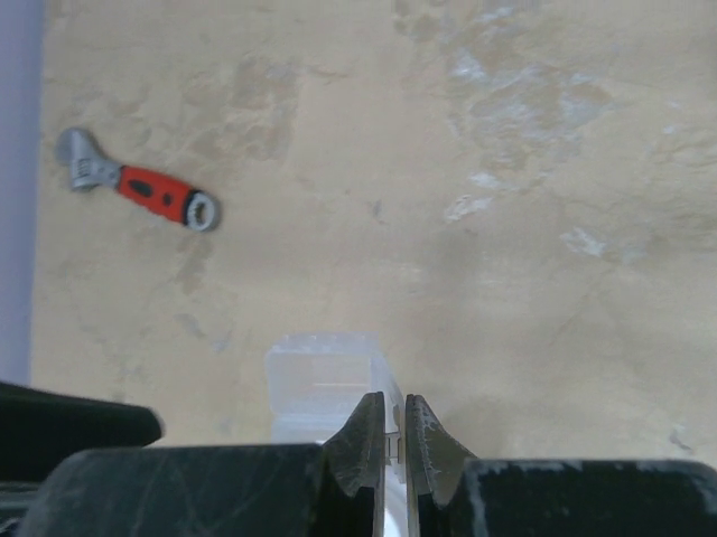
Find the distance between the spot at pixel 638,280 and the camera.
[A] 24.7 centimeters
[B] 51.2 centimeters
[A] 24.7 centimeters

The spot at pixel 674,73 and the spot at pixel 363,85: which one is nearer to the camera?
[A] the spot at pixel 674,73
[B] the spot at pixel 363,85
[A] the spot at pixel 674,73

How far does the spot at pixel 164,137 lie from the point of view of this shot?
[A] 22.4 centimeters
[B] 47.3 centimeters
[B] 47.3 centimeters

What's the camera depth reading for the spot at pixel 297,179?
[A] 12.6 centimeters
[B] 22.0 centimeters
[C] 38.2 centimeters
[C] 38.2 centimeters

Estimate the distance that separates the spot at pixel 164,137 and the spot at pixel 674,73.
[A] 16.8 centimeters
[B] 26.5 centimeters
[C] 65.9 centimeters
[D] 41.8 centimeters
[D] 41.8 centimeters

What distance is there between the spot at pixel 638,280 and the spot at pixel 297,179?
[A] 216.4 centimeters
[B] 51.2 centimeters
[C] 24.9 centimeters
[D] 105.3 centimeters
[C] 24.9 centimeters

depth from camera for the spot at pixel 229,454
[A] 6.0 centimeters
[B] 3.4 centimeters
[B] 3.4 centimeters

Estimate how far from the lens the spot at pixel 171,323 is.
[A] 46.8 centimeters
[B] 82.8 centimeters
[A] 46.8 centimeters

